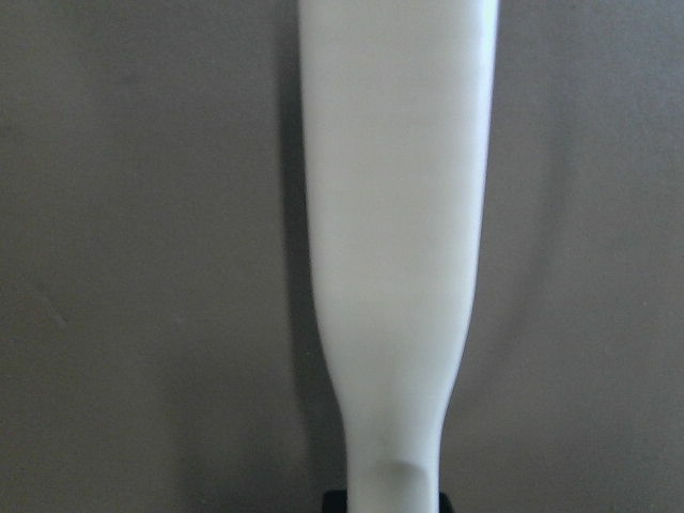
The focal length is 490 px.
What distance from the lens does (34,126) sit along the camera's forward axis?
16.5 cm

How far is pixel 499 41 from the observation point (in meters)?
0.173

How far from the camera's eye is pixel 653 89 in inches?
7.27

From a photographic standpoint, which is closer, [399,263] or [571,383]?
[399,263]

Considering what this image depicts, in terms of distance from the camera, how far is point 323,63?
11.7cm

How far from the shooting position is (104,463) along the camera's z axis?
0.208m

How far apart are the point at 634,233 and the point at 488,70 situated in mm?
95

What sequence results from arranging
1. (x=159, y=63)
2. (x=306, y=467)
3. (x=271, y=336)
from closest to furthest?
(x=159, y=63) < (x=271, y=336) < (x=306, y=467)

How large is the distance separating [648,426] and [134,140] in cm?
25.8

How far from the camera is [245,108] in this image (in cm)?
17.1

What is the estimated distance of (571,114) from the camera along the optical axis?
7.25 inches

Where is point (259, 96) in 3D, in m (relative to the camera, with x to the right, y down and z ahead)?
(-0.029, -0.054, 0.170)

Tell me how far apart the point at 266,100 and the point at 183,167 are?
1.48 inches

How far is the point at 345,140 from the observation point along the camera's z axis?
0.387 ft

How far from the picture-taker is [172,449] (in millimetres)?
210

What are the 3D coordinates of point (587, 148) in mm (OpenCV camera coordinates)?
(93, -41, 189)

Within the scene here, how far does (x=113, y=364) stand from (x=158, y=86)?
0.108m

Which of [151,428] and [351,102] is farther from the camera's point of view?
[151,428]

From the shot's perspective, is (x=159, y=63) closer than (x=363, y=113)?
No

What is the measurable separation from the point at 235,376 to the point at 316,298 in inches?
3.52

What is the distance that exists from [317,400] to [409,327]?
0.102m

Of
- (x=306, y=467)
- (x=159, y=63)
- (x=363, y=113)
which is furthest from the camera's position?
(x=306, y=467)

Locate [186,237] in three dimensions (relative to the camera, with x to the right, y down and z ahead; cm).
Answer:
(-5.8, -0.6, 18.2)
